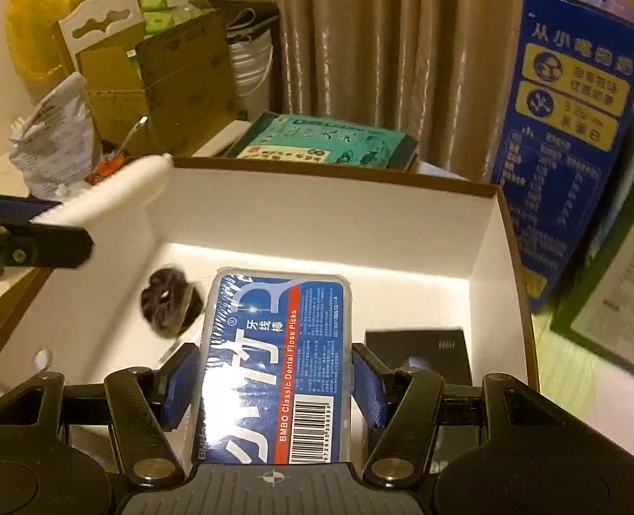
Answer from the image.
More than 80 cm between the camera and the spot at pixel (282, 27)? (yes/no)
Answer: yes
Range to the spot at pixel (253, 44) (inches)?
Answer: 47 in
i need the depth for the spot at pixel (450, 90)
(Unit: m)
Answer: 1.16 m
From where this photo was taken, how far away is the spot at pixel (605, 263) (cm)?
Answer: 26 cm
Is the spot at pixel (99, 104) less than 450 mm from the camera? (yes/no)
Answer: no
